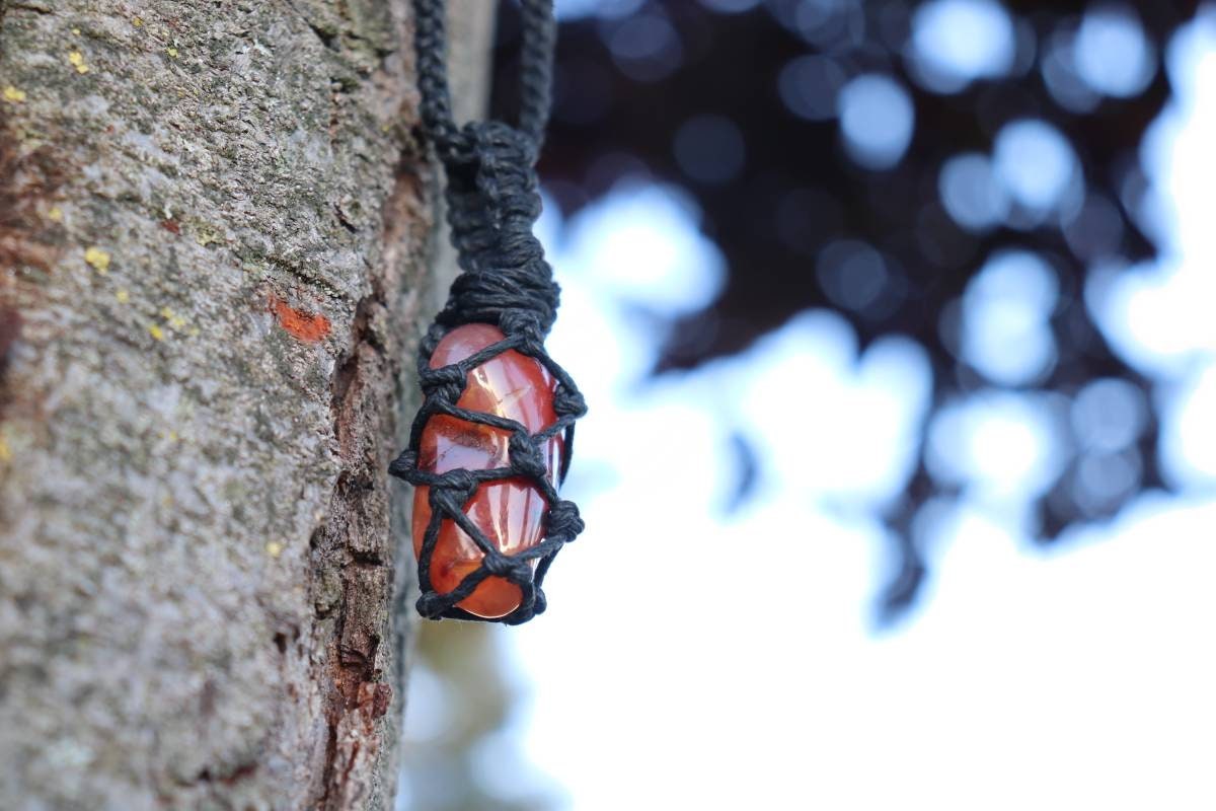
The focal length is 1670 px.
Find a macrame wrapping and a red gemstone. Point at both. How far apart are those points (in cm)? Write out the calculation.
Macrame wrapping: pixel (524, 326), depth ~ 17.1 cm
Red gemstone: pixel (486, 450), depth ~ 16.6 cm
Difference in the image plane ~ 1.3 cm
Depth difference = 17.1 - 16.6 = 0.5 cm
Distance = sqrt(difference in the image plane**2 + depth difference**2) = sqrt(1.3**2 + 0.5**2) = 1.4 cm
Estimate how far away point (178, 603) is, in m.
0.14
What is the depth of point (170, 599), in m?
0.14
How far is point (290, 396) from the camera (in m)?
0.15
